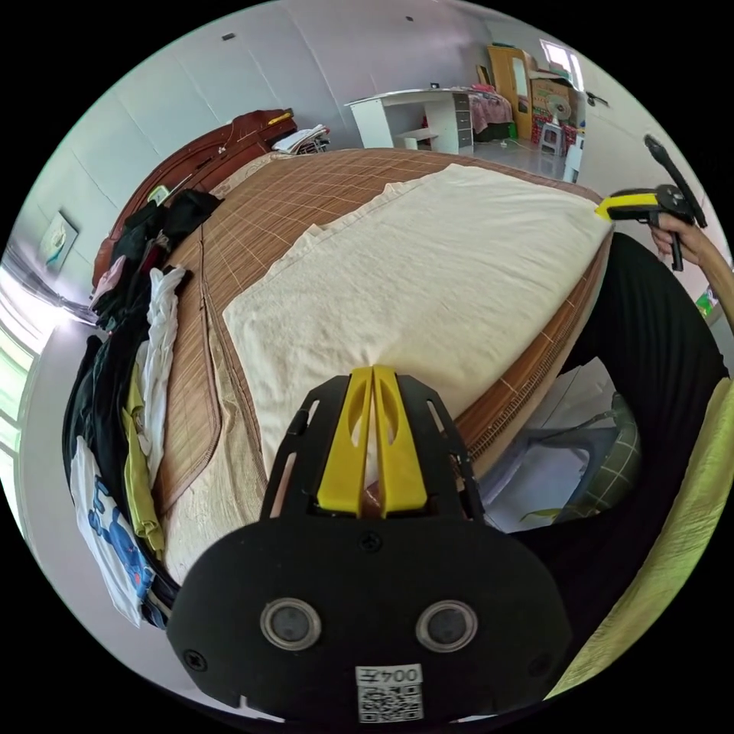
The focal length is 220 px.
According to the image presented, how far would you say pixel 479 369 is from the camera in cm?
15.1

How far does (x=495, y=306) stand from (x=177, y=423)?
0.48 m

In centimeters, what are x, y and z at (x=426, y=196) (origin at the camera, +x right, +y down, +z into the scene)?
(10.5, -32.6, 31.1)

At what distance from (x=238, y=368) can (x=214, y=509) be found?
187mm

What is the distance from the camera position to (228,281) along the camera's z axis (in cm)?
38.7

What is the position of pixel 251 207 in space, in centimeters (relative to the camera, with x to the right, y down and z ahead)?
(-44.9, -63.0, 60.5)

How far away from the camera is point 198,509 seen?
0.18 m

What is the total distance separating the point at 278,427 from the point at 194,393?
8.75 inches

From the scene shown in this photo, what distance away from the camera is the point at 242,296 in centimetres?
32.7

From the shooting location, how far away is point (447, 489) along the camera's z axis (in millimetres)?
62

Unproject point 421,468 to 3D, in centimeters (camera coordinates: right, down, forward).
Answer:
(1.8, 3.3, 6.9)

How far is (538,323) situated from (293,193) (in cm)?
75.8

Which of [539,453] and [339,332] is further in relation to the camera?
[539,453]

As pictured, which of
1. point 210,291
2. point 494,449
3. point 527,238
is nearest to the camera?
point 494,449

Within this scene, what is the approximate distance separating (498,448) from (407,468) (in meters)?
0.11

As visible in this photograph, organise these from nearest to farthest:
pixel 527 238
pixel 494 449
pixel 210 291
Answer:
pixel 494 449, pixel 527 238, pixel 210 291

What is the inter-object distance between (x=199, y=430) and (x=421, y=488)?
32.6 cm

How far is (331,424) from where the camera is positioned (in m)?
0.09

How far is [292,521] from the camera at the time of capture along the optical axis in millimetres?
49

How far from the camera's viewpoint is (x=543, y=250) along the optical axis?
0.18 m

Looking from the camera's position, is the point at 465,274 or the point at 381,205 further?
the point at 381,205

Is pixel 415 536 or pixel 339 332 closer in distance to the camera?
pixel 415 536

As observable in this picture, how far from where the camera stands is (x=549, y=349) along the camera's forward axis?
0.476 ft
